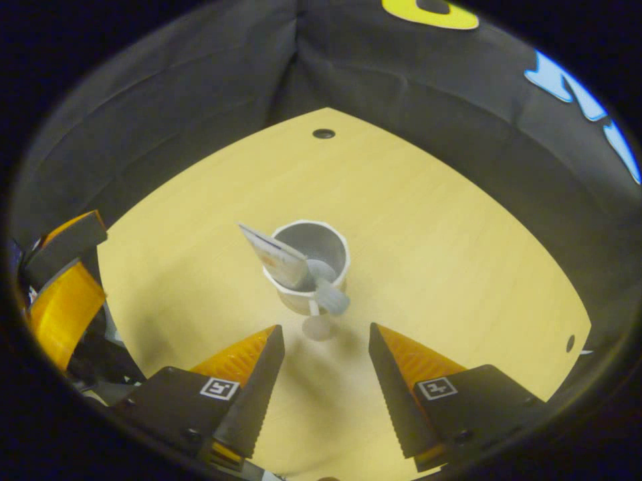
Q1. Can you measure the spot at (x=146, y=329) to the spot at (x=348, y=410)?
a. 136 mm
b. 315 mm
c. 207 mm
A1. b. 315 mm

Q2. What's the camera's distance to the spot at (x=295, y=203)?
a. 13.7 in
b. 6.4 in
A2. a. 13.7 in

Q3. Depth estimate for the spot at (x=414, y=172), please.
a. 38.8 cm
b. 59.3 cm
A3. a. 38.8 cm

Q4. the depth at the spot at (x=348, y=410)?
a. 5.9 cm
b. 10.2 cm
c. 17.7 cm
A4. c. 17.7 cm

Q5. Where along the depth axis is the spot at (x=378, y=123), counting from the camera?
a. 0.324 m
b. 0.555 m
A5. b. 0.555 m

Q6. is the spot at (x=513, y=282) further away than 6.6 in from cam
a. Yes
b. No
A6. a. Yes

